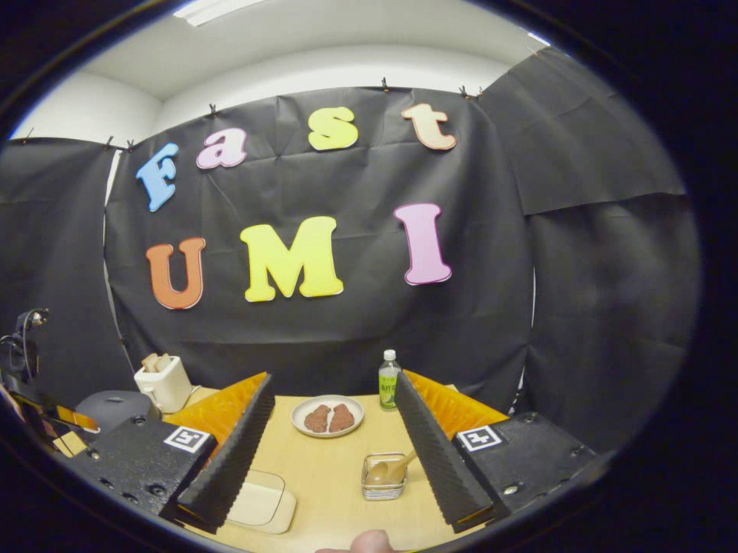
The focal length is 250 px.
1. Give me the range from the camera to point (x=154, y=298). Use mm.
Approximately 731 millimeters.
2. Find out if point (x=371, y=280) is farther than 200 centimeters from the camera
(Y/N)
N
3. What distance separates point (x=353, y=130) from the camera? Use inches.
Close to 34.2 inches.
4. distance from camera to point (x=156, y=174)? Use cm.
I'd say 66.9 centimeters.
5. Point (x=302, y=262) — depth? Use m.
Its depth is about 0.850 meters.
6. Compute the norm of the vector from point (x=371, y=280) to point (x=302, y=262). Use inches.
10.0 inches or so.
